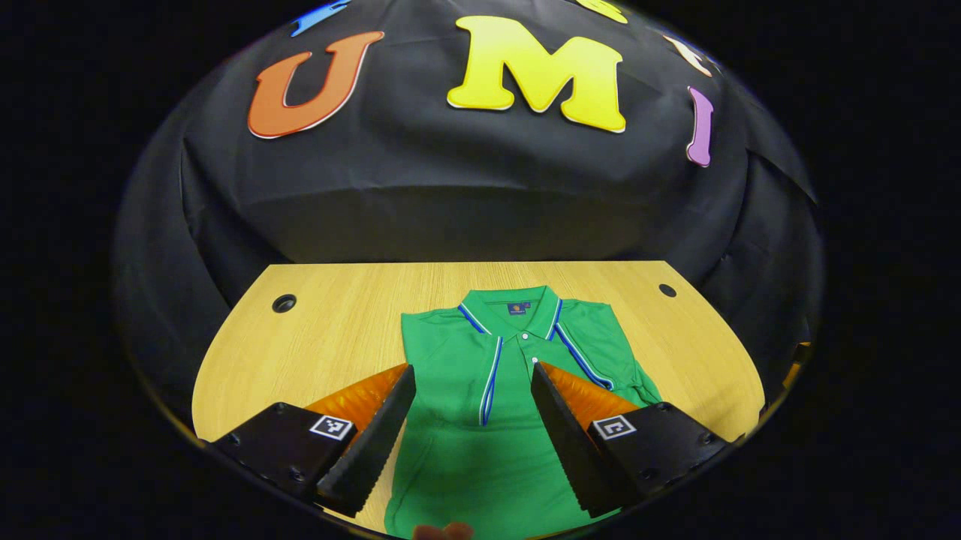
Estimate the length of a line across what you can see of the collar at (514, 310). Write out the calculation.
Physical size ≈ 16.1 cm
Edges: (459, 307), (558, 313)
Size in the image = √((558 − 459)² + (313 − 307)²) = 99 px
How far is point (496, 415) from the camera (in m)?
0.225
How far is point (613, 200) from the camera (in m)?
0.434
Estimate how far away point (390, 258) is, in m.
0.472
